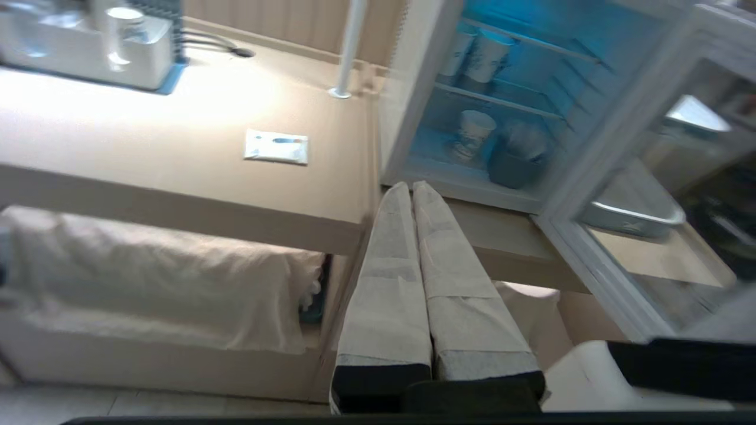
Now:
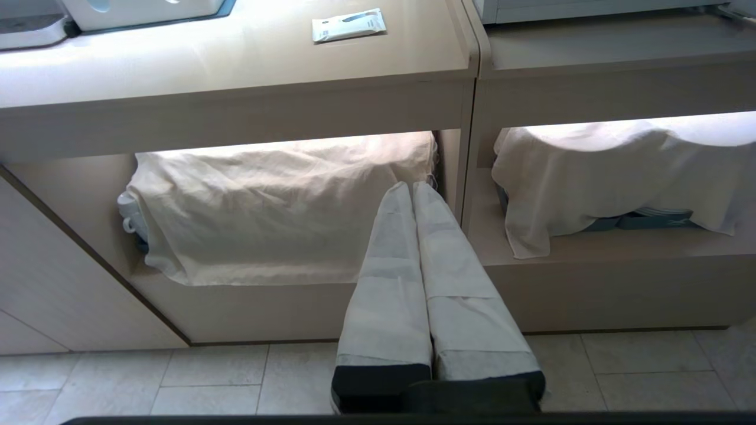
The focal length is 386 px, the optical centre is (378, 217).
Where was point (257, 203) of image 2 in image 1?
[149, 260]
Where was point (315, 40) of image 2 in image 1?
[245, 156]
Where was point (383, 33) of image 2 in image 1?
[303, 165]
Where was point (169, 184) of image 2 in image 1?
[55, 222]
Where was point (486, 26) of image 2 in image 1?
[383, 186]
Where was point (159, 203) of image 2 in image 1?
[37, 238]
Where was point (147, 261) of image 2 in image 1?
[3, 293]
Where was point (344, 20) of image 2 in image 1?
[275, 140]
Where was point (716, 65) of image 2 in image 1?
[520, 260]
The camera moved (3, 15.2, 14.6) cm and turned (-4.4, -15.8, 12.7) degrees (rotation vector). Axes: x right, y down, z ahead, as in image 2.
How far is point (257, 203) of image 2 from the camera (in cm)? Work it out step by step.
Same point in image 1: (149, 260)
Lens distortion: small
Corrected for the turn = (149, 260) rotated by (4.4, 15.8, -12.7) degrees = (286, 260)
Disparity in y = 260 - 203 = 57 px
Pixels from centre = 260 - 217 = 43 px
Depth = (focal length * move down - pixels from centre * move ahead) / disparity = (386 * 15.2 - 43 * 14.6) / 57 = (5867.2 - 627.8) / 57 = 5239.4 / 57 = 91.9 cm
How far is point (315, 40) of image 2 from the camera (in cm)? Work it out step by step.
Same point in image 1: (245, 156)
Lens distortion: small
Corrected for the turn = (245, 156) rotated by (4.4, 15.8, -12.7) degrees = (342, 148)
Disparity in y = 148 - 40 = 108 px
Pixels from centre = 148 - 217 = -69 px
Depth = (focal length * move down - pixels from centre * move ahead) / disparity = (386 * 15.2 - (-69) * 14.6) / 108 = (5867.2 - (-1007.4)) / 108 = 6874.6 / 108 = 63.7 cm
